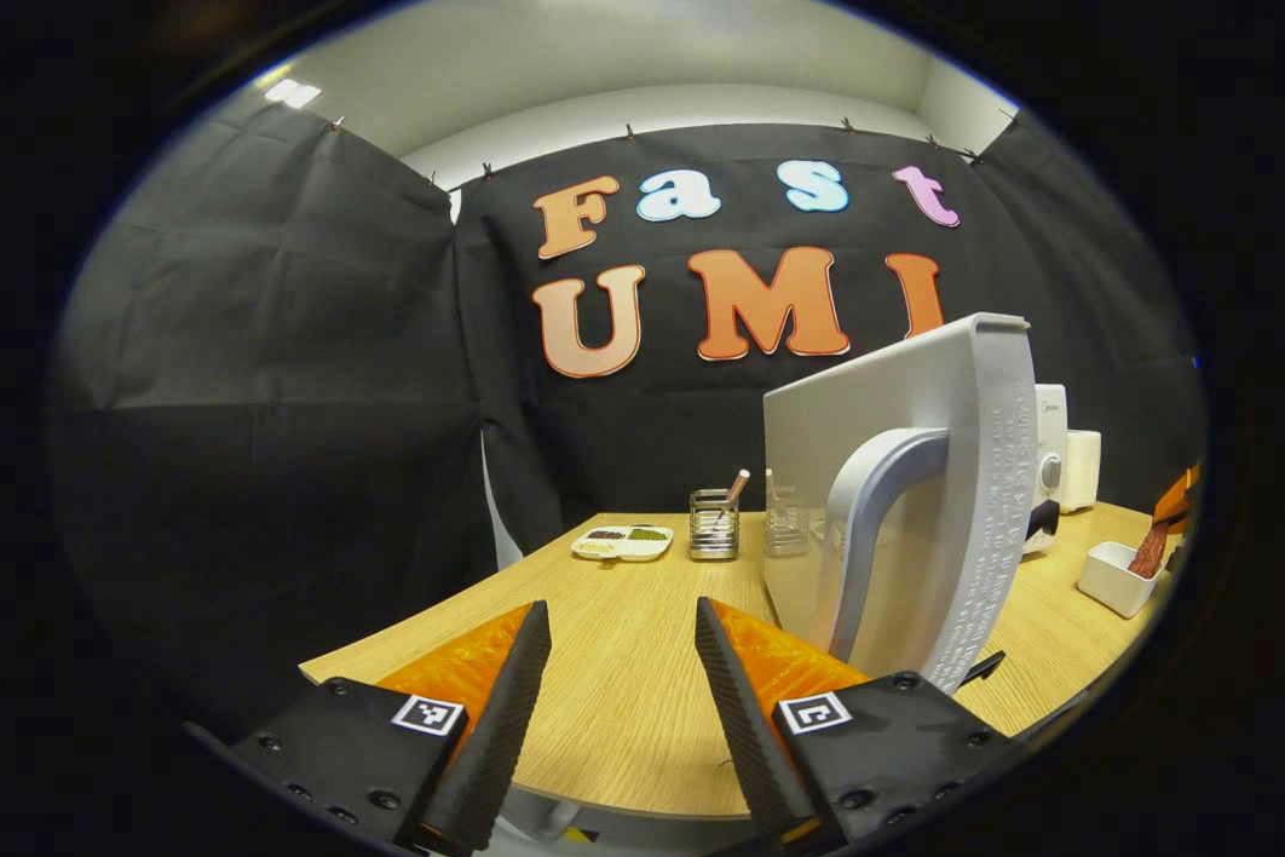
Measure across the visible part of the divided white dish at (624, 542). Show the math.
Physical size ≈ 16.6 cm
Edges: (572, 544), (672, 544)
Size in the image = 672 - 572 = 100 px
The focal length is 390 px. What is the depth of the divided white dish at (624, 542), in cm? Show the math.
Distance from the camera = focal length × physical size / size in the image = 390 × 16.6 / 100 = 64.7 cm
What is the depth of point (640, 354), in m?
0.922
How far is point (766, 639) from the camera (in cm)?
10.4
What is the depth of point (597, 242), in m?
0.933
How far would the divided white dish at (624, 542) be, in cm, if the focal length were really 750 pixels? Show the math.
Distance from the camera = focal length × physical size / size in the image = 750 × 16.6 / 100 = 124.5 cm
